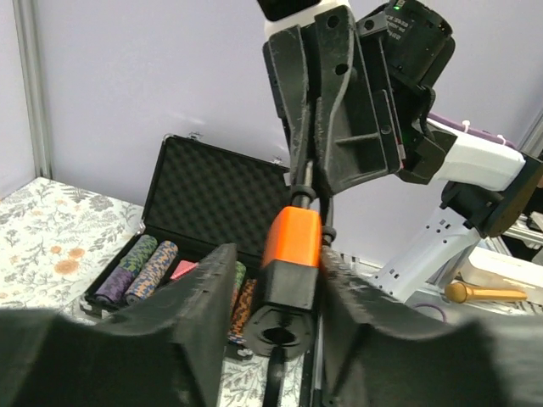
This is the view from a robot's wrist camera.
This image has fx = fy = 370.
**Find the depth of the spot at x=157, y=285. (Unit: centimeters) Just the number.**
66.8

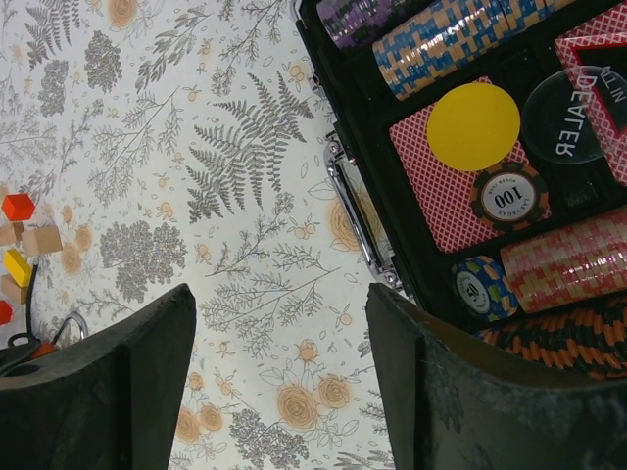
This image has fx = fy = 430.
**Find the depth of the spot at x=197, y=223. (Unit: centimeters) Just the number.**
39.1

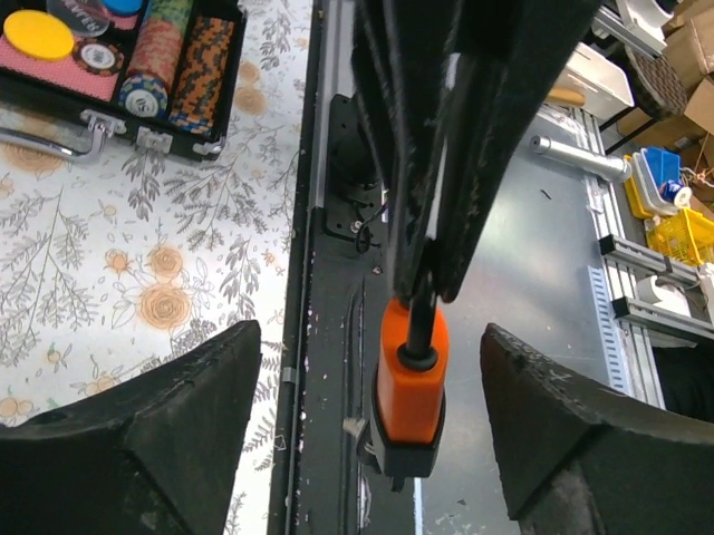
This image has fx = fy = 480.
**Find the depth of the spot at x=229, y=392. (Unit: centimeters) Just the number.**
12.0

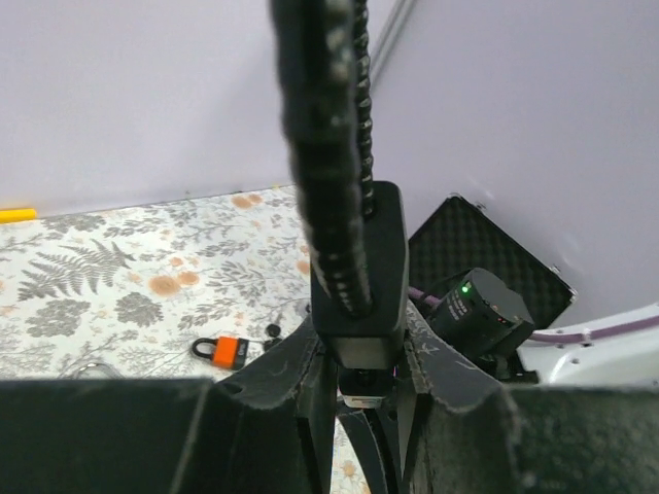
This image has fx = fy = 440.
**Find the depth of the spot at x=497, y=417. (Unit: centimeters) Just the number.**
3.9

